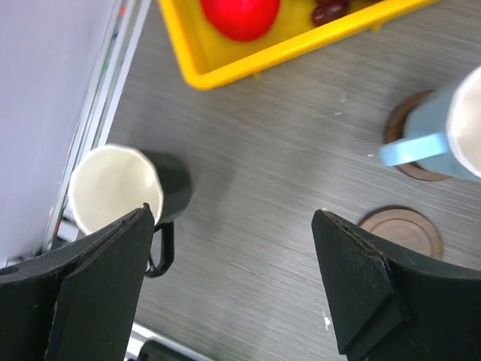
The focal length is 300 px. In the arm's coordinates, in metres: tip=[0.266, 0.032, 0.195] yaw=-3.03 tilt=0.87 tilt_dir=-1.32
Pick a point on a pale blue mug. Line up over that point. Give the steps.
Pale blue mug: pixel (441, 141)
Going straight down, the gripper lands at: (263, 195)
Gap right in the image ≈ 0.129 m
Gap up in the image ≈ 0.045 m
Image right, in the arm's axes = (cos(yaw), sin(yaw)) = (cos(-3.03), sin(-3.03)) = (-0.994, -0.111)
Image up, in the arm's axes = (-sin(yaw), cos(yaw)) = (0.111, -0.994)
Move = gap right × image right + gap up × image up = 0.129 × (-0.994, -0.111) + 0.045 × (0.111, -0.994) = (-0.123, -0.059) m
New position = tip + move = (0.266, 0.032) + (-0.123, -0.059) = (0.143, -0.027) m
Length of the move = √((-0.123)² + (-0.059)²) = 0.136 m
Already lined up (within 0.02 m)? 0.136 ≥ 0.02, so no
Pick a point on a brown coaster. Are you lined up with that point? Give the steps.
Brown coaster: pixel (401, 226)
Going straight down, the gripper lands at: (263, 195)
Gap right in the image ≈ 0.143 m
Gap up in the image ≈ -0.029 m
Image right, in the arm's axes = (cos(yaw), sin(yaw)) = (cos(-3.03), sin(-3.03)) = (-0.994, -0.111)
Image up, in the arm's axes = (-sin(yaw), cos(yaw)) = (0.111, -0.994)
Move = gap right × image right + gap up × image up = 0.143 × (-0.994, -0.111) + (-0.029) × (0.111, -0.994) = (-0.145, 0.013) m
New position = tip + move = (0.266, 0.032) + (-0.145, 0.013) = (0.121, 0.045) m
Length of the move = √((-0.145)² + 0.013²) = 0.146 m
Lined up (within 0.02 m)? 0.146 ≥ 0.02, so no
